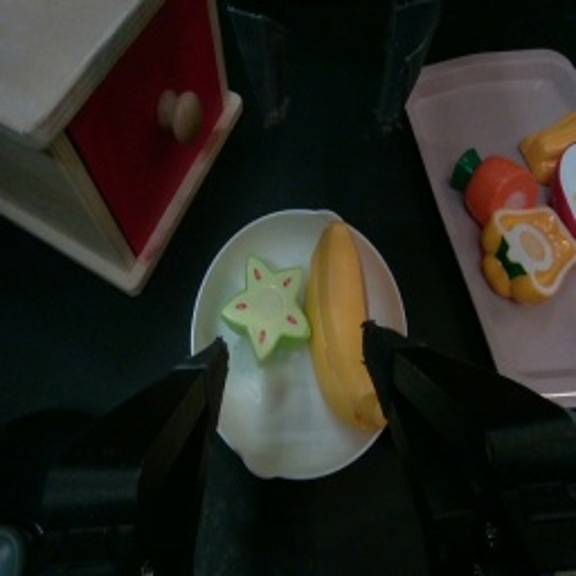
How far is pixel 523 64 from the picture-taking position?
286 millimetres

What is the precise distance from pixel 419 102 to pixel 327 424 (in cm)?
21.3

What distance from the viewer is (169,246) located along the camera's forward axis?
0.805 feet

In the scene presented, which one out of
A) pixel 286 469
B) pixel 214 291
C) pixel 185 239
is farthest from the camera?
pixel 185 239

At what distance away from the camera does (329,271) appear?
0.192 meters

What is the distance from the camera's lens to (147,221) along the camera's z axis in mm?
228

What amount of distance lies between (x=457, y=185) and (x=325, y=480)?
0.581 feet

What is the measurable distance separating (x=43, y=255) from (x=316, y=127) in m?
0.212

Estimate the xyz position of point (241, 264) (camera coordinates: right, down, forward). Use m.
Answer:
(-0.028, -0.012, 0.209)

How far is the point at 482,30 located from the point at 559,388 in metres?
0.251

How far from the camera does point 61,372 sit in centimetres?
21.6

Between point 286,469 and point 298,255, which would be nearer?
point 286,469

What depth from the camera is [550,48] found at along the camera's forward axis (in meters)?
0.308

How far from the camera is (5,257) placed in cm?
24.5

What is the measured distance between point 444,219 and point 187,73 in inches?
7.11

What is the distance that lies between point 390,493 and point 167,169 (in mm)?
200

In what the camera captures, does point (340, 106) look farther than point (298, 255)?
Yes

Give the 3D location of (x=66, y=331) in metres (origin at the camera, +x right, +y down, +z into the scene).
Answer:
(-0.143, 0.020, 0.225)

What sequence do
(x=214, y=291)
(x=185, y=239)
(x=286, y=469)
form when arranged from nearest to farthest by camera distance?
(x=286, y=469), (x=214, y=291), (x=185, y=239)

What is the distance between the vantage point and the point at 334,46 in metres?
0.315

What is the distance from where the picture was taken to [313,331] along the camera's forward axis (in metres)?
0.191

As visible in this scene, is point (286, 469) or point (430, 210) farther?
point (430, 210)

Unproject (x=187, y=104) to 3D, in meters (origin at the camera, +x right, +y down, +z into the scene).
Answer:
(-0.061, -0.084, 0.212)
